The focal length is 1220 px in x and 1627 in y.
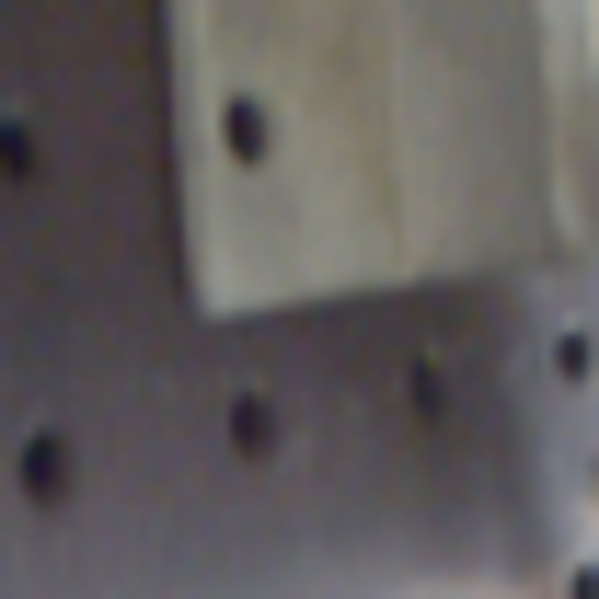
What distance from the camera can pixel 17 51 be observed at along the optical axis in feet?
0.400

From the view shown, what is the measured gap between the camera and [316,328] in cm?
14.0

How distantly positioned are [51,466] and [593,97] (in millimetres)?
65

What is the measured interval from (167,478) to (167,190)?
0.076 ft

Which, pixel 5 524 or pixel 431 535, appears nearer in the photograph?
pixel 5 524

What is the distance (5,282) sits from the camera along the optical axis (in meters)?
0.121

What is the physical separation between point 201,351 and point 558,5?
0.154ft

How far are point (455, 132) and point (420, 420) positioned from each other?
1.16 inches

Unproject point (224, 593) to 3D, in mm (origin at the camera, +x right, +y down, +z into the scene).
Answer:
(-8, 24, 133)

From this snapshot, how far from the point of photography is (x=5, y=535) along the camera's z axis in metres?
0.120

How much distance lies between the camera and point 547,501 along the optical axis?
158 millimetres

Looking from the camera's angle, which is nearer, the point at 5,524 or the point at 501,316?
the point at 5,524

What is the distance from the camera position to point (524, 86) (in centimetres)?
12.2

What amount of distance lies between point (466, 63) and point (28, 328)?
0.051 metres

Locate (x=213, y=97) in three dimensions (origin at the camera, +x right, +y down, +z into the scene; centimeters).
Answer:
(-0.9, -1.6, 12.9)

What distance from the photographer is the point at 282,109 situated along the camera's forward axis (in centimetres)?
13.4

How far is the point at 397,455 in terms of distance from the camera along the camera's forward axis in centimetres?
14.5

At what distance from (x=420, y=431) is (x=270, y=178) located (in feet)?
0.104

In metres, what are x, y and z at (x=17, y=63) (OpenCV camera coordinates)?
(-0.029, -0.018, 0.122)

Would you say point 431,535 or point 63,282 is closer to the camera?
point 63,282

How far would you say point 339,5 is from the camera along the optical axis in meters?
0.138
